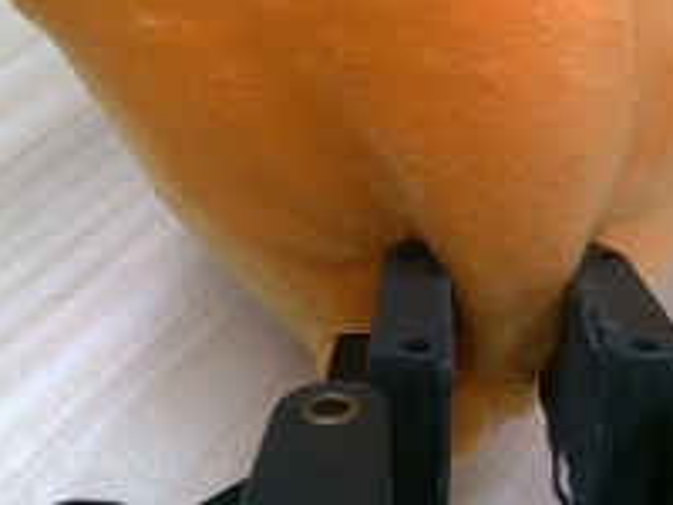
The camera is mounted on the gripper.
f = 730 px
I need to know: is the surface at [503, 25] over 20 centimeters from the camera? No
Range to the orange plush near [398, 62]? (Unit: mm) The depth is 83 millimeters.
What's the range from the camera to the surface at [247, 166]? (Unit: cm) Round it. I'd say 11 centimeters.
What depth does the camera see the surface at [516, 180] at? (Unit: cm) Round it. Roughly 8 centimeters from the viewpoint.
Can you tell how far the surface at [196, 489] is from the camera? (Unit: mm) It's about 132 millimeters away.
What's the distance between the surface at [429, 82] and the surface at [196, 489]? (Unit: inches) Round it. Just about 3 inches.
